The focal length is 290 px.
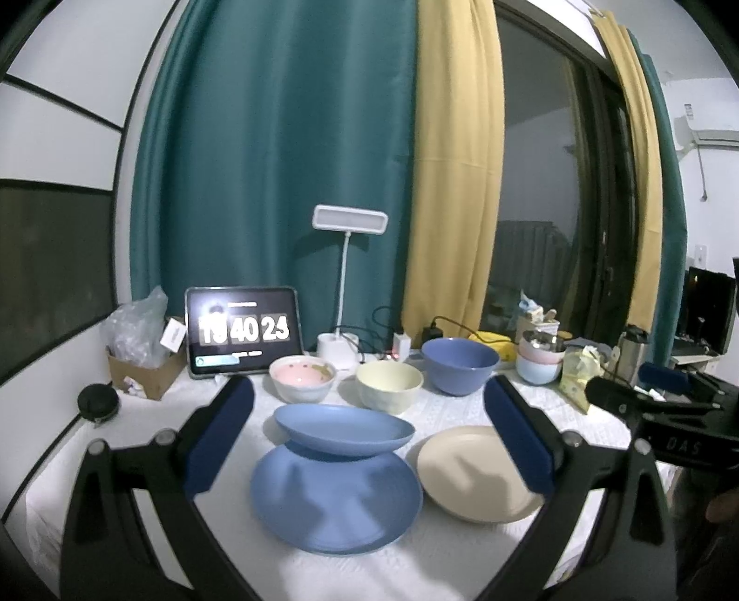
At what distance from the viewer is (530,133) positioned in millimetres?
1067

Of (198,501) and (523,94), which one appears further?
(523,94)

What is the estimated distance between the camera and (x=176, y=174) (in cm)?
47.9

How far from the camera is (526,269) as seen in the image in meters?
1.232

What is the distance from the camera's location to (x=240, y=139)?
0.510m

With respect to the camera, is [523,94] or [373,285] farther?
[523,94]

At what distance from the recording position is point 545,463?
61 millimetres

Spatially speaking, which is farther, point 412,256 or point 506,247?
point 506,247

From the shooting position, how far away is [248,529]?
20.6cm

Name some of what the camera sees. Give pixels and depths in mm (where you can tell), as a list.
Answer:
- beige plate [476, 472]: 321 mm
- flat blue plate [336, 503]: 261 mm
- large blue bowl [460, 366]
- cardboard box [141, 366]: 353 mm
- pink bowl [301, 377]: 523 mm
- shallow blue dish [342, 428]: 398 mm

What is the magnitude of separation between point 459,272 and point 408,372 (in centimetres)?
28.8

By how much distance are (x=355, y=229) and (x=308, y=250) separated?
0.396ft

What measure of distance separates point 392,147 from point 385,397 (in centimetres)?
54.5

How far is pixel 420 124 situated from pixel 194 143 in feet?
1.696

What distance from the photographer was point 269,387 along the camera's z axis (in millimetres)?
503

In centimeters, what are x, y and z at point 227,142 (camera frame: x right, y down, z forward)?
(-30.9, -34.4, 49.9)

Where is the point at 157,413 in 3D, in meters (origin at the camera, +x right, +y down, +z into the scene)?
(-0.344, 0.186, 0.342)

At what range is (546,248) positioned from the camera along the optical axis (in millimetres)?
1233
